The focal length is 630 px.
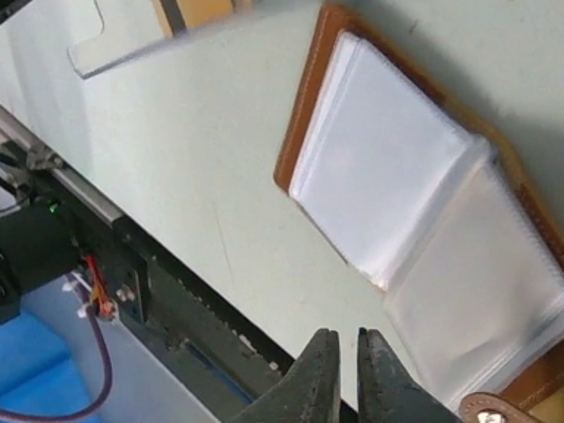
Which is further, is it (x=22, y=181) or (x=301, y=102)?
(x=22, y=181)

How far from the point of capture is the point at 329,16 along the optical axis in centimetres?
24.0

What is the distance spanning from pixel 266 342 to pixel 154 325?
143 mm

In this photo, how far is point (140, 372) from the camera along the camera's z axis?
1.942 ft

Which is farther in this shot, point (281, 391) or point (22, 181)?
point (22, 181)

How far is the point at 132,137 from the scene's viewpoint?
16.17 inches

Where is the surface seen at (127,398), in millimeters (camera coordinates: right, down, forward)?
(-159, 195, 660)

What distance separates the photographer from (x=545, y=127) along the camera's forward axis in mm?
196

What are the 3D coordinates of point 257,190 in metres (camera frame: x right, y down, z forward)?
(-0.011, -0.010, 0.331)

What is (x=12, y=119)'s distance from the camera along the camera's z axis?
56.7 cm

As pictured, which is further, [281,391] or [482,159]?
[482,159]

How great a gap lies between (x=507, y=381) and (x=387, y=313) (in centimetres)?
8.7

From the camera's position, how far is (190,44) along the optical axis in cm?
32.4

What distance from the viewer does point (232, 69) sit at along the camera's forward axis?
1.006ft

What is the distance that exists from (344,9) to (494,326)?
4.97 inches

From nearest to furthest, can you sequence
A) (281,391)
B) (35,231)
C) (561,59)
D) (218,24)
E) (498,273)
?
1. (281,391)
2. (561,59)
3. (498,273)
4. (218,24)
5. (35,231)

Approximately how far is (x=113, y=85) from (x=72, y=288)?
0.938 feet

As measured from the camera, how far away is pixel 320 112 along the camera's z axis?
26.0 centimetres

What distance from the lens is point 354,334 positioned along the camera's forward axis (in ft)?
1.05

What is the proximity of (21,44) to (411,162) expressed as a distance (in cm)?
34.9

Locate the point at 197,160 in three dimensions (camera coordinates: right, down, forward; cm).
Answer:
(-4.6, -2.7, 36.4)

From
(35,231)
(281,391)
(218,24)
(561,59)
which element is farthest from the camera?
(35,231)
